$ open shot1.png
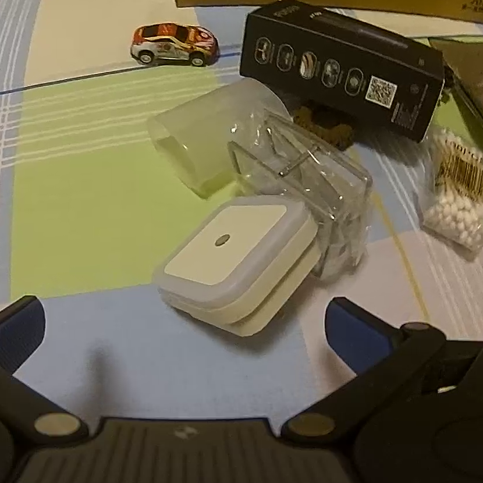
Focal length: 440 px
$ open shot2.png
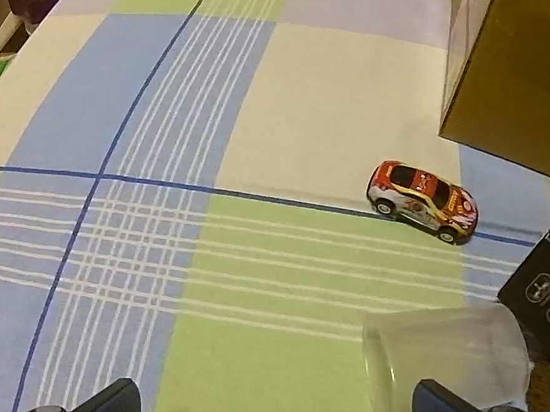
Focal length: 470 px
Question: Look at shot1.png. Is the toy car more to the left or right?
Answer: Left.

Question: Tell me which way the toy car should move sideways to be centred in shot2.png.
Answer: Left.

